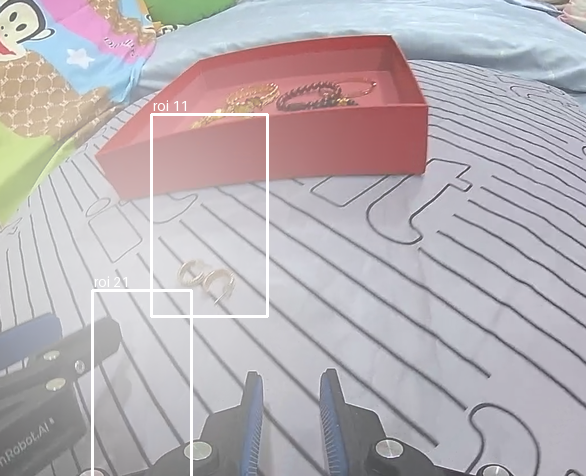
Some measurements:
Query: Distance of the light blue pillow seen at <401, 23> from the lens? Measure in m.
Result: The camera is 0.489 m from the light blue pillow seen at <401, 23>.
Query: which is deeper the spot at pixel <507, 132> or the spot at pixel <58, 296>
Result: Looks like the spot at pixel <507, 132>.
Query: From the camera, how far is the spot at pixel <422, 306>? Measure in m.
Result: The spot at pixel <422, 306> sits about 0.153 m away.
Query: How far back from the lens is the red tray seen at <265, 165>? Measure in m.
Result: The camera is 0.234 m from the red tray seen at <265, 165>.
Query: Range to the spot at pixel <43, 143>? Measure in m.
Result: The camera is 0.411 m from the spot at pixel <43, 143>.
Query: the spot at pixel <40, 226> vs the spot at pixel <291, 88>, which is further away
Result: The spot at pixel <291, 88> sits farther back.
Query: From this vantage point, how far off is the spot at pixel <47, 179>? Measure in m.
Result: Roughly 0.379 m from the viewpoint.
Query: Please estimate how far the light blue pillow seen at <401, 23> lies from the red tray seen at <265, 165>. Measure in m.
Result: 0.451 m
